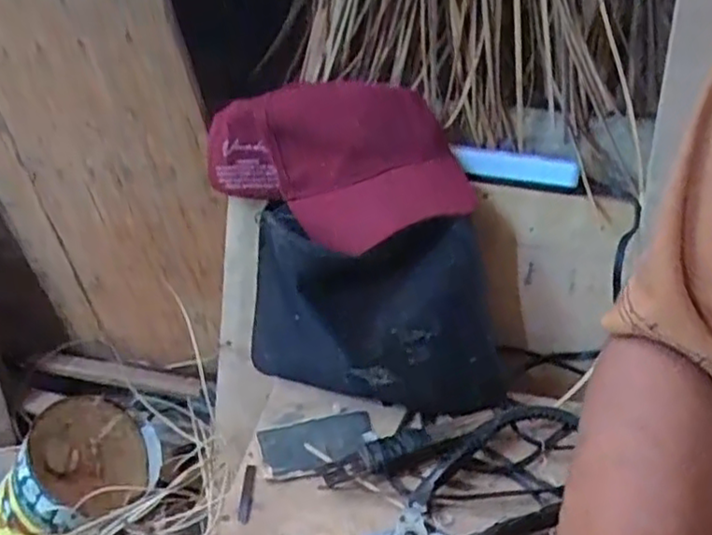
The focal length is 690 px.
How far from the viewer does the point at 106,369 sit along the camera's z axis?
3.623ft

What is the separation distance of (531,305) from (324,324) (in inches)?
8.16

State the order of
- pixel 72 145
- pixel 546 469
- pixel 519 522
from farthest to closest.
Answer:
pixel 72 145
pixel 546 469
pixel 519 522

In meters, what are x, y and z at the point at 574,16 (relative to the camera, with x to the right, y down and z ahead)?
(0.205, -0.236, 0.647)

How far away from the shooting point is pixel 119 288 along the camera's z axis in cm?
102.9

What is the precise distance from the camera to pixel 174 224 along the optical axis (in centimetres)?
88.0

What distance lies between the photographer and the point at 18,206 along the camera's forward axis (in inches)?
37.68

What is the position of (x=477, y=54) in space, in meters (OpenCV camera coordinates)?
(0.122, -0.214, 0.694)

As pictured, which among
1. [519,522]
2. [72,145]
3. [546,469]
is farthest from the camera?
[72,145]

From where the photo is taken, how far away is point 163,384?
3.493 ft

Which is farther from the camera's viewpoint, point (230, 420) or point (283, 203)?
point (230, 420)

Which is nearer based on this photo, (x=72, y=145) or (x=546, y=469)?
(x=546, y=469)

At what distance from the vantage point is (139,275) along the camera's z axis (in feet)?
3.308

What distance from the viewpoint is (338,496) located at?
54.0 centimetres

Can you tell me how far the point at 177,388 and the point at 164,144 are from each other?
40.6 centimetres

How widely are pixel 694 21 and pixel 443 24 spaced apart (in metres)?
0.248

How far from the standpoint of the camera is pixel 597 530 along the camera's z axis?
266mm

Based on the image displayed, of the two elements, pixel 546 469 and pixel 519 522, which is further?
pixel 546 469

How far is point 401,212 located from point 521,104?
0.561 feet

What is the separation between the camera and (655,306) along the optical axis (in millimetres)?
309

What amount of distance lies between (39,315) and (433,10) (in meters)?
0.743

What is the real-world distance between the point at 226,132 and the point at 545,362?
379 millimetres

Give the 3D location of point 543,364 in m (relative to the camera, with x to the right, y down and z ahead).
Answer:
(0.183, 0.094, 0.673)
